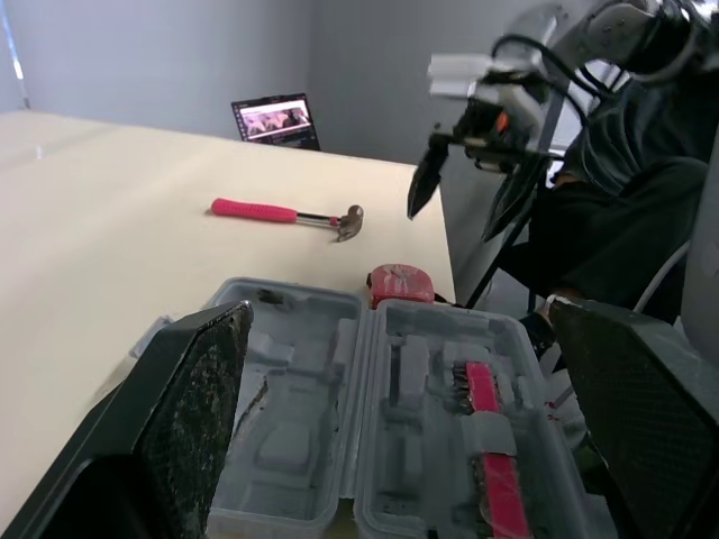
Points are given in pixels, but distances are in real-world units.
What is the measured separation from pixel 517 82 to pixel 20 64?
0.979 metres

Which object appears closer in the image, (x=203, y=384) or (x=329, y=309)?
(x=203, y=384)

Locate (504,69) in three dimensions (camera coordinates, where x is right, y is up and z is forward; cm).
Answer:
(11.0, 15.5, 34.3)

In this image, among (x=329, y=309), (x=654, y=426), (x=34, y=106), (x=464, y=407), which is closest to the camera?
(x=654, y=426)

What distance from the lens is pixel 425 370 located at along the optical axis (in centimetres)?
29.3

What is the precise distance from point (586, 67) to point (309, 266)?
0.973ft

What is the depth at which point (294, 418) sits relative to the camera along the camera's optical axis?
0.822 feet

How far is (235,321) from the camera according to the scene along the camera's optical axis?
91 mm

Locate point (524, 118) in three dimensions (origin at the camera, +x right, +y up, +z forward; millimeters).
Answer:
(124, 116, 343)

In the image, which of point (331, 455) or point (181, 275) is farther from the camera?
point (181, 275)

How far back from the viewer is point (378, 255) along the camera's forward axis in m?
0.451

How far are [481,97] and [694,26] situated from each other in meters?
0.159

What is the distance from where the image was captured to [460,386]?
0.285 meters

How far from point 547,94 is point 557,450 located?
0.879 feet

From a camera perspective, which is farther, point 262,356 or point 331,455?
point 262,356

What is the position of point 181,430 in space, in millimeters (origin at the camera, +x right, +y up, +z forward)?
(-27, -24, 64)

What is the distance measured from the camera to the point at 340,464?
21.7 cm

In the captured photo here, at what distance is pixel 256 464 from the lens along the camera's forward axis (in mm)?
222

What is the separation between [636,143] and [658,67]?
2.288 feet

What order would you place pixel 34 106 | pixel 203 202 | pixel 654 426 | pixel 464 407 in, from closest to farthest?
pixel 654 426 → pixel 464 407 → pixel 203 202 → pixel 34 106

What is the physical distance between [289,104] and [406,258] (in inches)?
33.45

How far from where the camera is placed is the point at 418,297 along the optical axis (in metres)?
0.365

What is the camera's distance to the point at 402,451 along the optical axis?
0.783 feet
